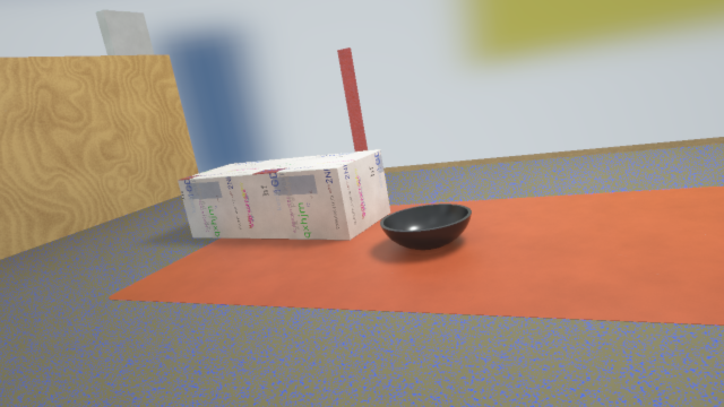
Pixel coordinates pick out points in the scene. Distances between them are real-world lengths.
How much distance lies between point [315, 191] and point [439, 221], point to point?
12.8 centimetres.

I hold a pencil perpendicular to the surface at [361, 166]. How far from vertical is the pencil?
90°.

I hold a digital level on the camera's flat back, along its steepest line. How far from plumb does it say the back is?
13°.

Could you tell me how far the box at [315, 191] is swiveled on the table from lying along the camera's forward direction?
58°.

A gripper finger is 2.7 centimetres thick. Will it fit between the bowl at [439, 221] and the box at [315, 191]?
Yes.

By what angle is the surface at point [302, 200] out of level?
90°.

